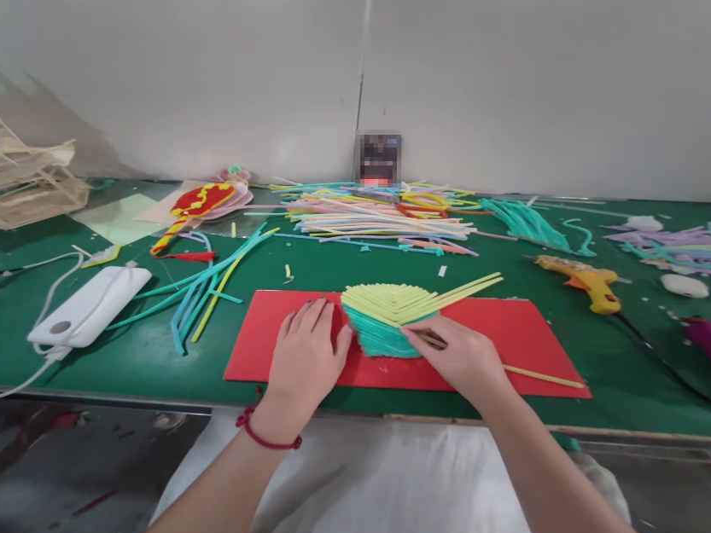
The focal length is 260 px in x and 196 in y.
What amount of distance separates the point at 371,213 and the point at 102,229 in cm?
53.2

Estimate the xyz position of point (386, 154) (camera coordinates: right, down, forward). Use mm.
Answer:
(66, -326, 563)

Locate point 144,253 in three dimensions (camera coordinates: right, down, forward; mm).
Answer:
(-372, -30, 430)

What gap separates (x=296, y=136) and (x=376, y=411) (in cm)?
61.2

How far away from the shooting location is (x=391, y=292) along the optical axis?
38.9 cm

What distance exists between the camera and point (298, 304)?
0.358m

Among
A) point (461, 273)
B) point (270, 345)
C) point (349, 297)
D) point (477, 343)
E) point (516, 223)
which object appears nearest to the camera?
point (477, 343)

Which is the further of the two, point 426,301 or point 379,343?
point 426,301

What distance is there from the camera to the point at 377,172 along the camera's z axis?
87.8cm

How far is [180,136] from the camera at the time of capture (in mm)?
522

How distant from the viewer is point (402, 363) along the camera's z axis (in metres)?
0.321

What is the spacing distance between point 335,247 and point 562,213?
1.696 ft

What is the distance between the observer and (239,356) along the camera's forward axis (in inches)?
12.18

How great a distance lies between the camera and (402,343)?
33.3 cm

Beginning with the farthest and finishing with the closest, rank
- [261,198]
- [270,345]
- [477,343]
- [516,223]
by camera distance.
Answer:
[261,198]
[516,223]
[270,345]
[477,343]

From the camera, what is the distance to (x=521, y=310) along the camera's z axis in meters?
0.398

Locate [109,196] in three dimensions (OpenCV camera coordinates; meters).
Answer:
(-0.593, -0.222, 0.568)

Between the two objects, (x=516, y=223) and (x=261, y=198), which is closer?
(x=516, y=223)

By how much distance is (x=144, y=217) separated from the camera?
506mm

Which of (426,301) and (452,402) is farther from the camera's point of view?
(426,301)

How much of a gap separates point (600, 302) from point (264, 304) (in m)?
0.472

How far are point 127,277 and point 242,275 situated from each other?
0.523ft

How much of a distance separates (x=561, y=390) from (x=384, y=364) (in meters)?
0.189
